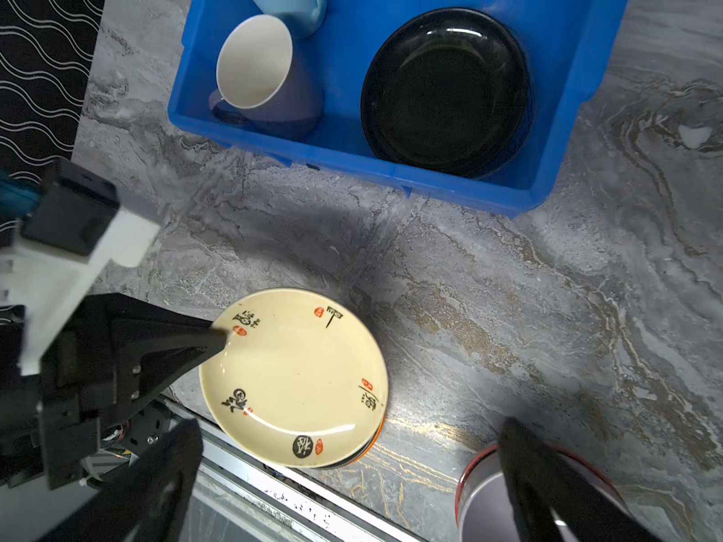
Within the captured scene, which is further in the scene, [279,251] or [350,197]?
[279,251]

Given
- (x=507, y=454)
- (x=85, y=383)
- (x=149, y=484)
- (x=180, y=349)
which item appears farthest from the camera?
(x=180, y=349)

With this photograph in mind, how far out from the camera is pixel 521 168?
28.4 centimetres

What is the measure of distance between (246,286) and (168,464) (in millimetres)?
325

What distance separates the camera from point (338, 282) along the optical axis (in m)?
0.35

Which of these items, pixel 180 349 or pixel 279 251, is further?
pixel 279 251

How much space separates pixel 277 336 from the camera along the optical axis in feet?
0.82

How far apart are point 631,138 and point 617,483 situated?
10.85 inches

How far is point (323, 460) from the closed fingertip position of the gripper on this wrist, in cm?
18.8

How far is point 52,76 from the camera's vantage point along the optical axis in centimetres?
50.3

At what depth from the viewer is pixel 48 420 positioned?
5.40 inches

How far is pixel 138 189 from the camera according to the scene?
0.45 meters

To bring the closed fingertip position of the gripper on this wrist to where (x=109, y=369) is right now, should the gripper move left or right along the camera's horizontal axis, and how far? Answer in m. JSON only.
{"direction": "left", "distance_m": 0.127}

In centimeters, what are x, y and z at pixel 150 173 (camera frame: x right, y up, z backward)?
(-31.9, 13.9, -44.2)

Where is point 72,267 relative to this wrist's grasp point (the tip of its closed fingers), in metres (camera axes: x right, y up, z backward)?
(-0.129, 0.050, -0.039)

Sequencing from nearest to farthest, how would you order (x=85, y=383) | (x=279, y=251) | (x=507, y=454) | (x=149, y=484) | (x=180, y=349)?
(x=149, y=484), (x=507, y=454), (x=85, y=383), (x=180, y=349), (x=279, y=251)

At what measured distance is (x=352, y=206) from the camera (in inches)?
13.66

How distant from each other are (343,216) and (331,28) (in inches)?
8.47

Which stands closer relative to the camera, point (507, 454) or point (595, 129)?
point (507, 454)

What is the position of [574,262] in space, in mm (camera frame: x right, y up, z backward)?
(191, 8, -282)

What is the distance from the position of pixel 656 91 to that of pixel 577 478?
342 millimetres

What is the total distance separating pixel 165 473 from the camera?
76mm

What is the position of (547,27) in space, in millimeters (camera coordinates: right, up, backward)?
(177, 217, -291)

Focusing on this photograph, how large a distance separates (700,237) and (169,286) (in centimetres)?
57.5

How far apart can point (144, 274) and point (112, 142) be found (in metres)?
0.22

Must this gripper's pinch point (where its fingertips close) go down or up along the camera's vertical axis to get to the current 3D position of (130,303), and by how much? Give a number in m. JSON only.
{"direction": "up", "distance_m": 0.028}

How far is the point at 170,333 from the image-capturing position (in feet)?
0.64
